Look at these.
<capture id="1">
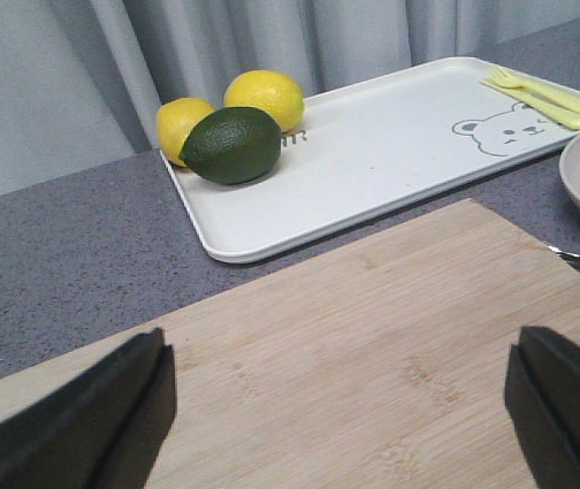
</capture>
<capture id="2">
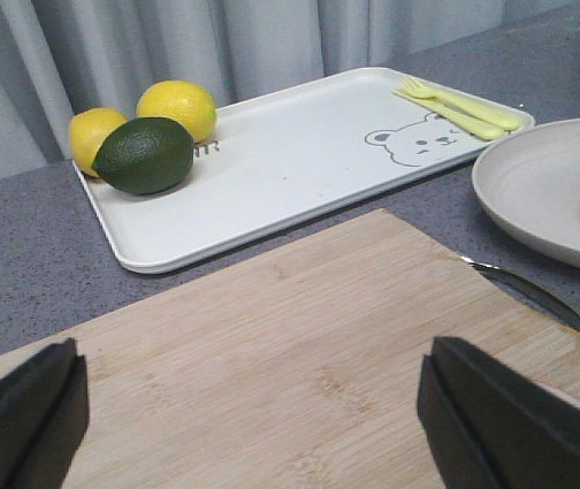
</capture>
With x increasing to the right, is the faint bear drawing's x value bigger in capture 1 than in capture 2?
yes
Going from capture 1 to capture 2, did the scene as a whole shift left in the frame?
yes
